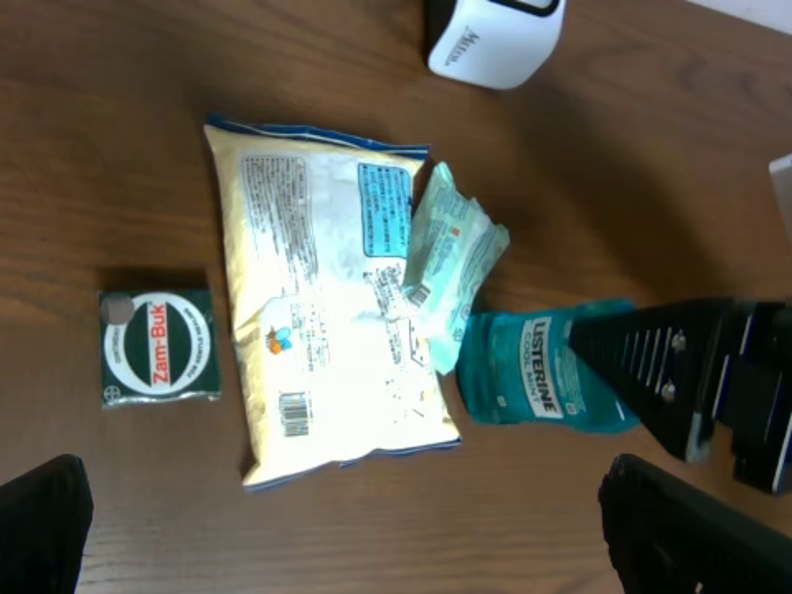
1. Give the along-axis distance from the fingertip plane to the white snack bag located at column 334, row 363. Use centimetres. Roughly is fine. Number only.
19
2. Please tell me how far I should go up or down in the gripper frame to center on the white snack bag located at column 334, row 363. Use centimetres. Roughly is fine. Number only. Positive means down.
10
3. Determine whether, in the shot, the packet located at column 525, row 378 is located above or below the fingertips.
above
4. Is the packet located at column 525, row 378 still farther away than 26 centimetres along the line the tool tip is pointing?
no
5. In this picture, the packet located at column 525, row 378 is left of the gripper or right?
right
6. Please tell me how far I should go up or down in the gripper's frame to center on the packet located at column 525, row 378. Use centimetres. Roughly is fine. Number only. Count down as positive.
11
